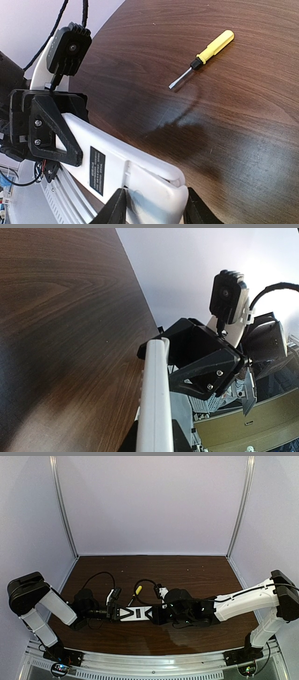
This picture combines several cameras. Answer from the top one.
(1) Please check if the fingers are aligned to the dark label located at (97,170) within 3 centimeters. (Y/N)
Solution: N
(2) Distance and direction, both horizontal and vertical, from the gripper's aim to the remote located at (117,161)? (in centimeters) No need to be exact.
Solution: The planar move that aligns the end effector with the remote located at (117,161) is 2 centimeters to the left and 2 centimeters up.
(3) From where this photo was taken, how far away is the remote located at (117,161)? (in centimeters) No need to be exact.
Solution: Judging by eye, the remote located at (117,161) is 9 centimeters from the camera.
